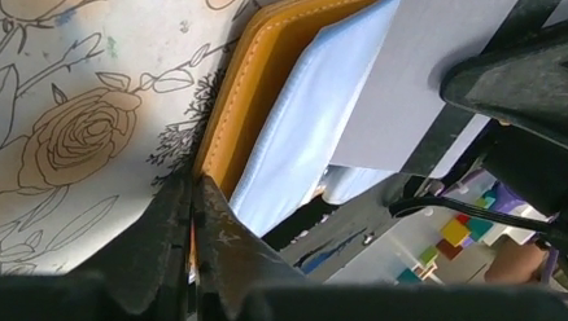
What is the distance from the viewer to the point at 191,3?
102 mm

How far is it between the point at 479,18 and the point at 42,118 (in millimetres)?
131

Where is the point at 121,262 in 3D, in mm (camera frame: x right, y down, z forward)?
(-25, 16, 84)

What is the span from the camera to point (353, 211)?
322mm

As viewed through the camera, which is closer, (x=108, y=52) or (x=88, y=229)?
(x=108, y=52)

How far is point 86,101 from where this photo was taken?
0.099 metres

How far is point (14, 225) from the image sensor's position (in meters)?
0.110

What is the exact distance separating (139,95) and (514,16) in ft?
0.394

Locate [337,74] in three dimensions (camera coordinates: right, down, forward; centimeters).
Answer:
(1.4, -2.4, 15.4)

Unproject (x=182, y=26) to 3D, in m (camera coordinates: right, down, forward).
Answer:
(-0.020, -0.026, 0.105)

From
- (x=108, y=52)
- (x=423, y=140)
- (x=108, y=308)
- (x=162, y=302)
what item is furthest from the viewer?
(x=423, y=140)

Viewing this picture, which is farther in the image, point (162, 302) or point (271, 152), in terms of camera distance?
point (271, 152)

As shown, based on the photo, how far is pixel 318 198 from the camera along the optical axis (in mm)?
261

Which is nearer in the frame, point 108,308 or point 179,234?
point 108,308

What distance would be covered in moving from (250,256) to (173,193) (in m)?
0.039

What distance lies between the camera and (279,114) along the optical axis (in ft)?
0.467

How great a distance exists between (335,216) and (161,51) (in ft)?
0.693

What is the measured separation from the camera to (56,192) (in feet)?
0.368

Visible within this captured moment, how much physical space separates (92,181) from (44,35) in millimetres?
45

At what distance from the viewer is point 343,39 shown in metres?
0.143

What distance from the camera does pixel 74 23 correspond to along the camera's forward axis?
0.084 m

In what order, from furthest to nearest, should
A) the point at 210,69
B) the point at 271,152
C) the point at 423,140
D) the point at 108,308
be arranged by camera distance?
the point at 423,140, the point at 271,152, the point at 210,69, the point at 108,308

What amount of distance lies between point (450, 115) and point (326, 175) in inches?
2.11
